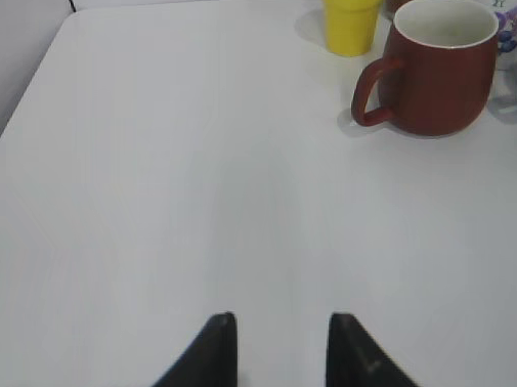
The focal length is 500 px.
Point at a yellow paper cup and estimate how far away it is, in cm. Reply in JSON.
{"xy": [351, 6], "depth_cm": 46.8}
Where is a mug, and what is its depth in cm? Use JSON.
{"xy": [433, 76], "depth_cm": 37.6}
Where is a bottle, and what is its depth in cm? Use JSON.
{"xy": [510, 2], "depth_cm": 43.0}
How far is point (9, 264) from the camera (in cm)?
36.3
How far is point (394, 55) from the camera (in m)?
0.388
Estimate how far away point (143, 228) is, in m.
0.377
